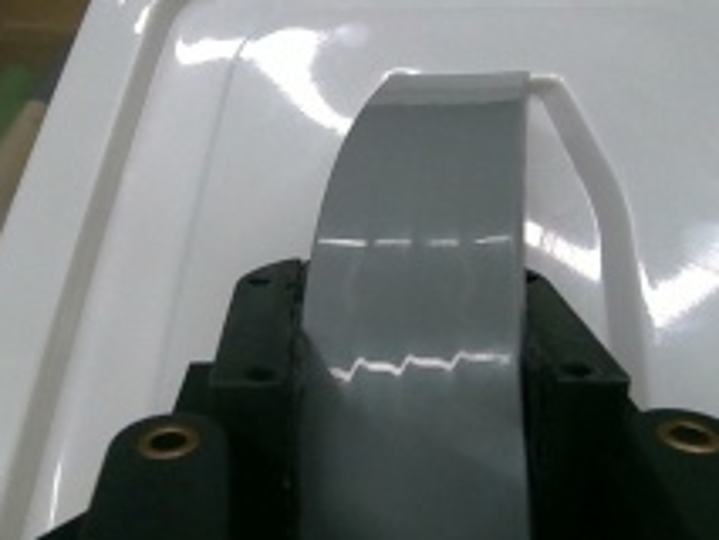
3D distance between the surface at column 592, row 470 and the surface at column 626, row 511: 8 millimeters
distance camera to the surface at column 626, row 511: 68 millimeters
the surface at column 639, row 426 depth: 72 millimeters
